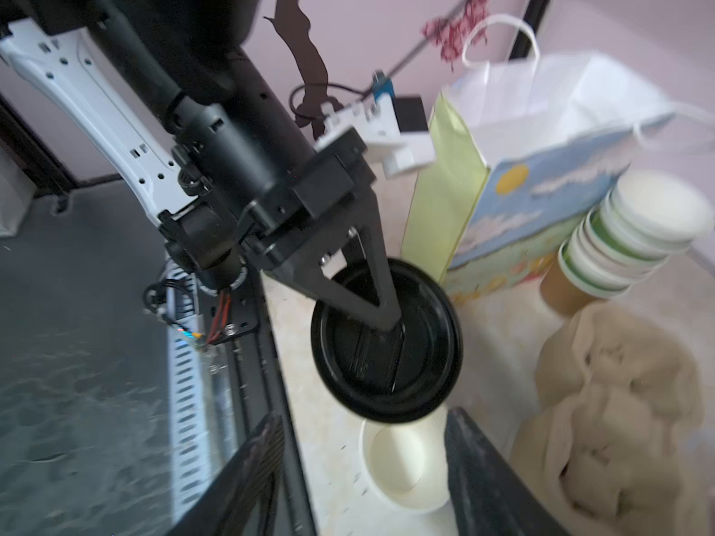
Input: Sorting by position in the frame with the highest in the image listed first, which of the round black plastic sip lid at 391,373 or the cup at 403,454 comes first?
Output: the round black plastic sip lid
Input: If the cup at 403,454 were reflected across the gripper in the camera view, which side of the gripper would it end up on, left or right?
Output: left
